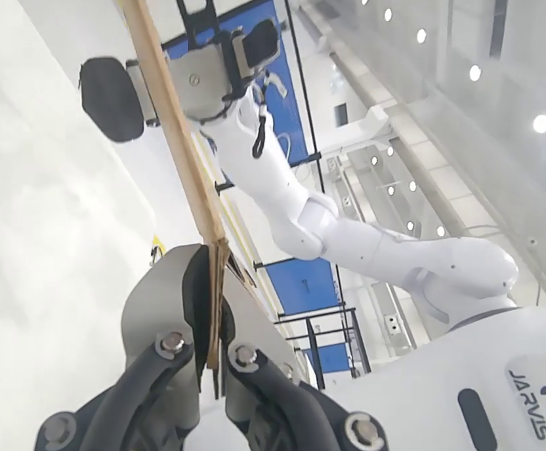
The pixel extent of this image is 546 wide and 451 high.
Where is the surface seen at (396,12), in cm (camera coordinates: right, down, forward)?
(189.9, -331.5, 562.2)

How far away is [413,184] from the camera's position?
600.6 centimetres

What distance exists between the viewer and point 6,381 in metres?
0.242

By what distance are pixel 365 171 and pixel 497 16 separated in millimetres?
2829

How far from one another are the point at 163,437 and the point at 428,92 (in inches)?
255.30

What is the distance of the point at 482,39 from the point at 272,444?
18.567ft

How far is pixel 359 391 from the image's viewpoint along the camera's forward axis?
45.5 cm

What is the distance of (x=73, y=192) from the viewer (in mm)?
432

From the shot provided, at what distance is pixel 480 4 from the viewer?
4372 mm

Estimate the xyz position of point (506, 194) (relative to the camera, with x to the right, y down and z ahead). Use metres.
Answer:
(3.105, -0.395, 4.749)

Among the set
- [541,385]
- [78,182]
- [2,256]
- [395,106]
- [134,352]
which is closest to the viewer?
[134,352]

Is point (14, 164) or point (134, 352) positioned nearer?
point (134, 352)

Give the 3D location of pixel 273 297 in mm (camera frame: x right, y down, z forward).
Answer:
(12, 1052, 4635)

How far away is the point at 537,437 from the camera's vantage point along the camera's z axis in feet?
0.987

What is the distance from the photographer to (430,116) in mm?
5740

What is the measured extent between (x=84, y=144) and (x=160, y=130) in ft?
7.372

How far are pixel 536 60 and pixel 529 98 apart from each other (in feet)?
1.352

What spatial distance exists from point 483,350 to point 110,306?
1.652 ft

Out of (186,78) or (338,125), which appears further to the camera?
(338,125)

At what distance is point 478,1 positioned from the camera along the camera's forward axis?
4.370 meters

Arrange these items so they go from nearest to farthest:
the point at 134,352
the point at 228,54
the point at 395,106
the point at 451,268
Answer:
the point at 134,352
the point at 228,54
the point at 451,268
the point at 395,106

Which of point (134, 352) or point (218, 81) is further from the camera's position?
point (218, 81)

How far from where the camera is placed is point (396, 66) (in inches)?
236.96
